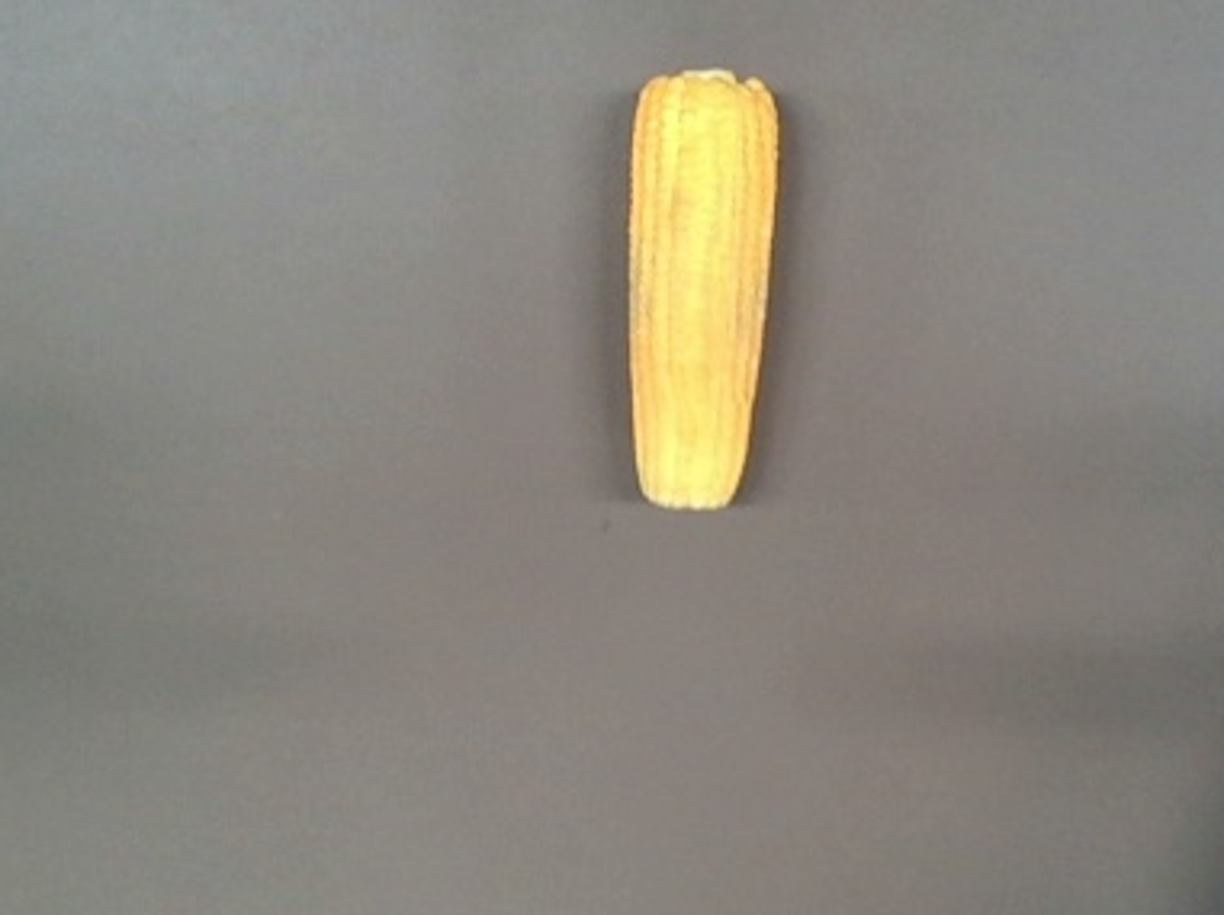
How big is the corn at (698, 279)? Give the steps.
Actual span: about 15.3 cm
Opposite edges: (687, 508), (709, 72)
Span in the image = sqrt((709 - 687)^2 + (508 - 72)^2) = 437 px
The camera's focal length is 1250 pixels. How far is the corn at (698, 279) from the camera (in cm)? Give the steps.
Depth = focal length * actual span / span in the image = 1250 * 15.3 / 437 = 43.8 cm
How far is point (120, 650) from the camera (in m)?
0.528
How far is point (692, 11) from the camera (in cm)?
44.6
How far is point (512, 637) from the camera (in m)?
0.519
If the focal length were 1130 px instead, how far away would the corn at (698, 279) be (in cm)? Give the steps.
Depth = focal length * actual span / span in the image = 1130 * 15.3 / 437 = 39.6 cm
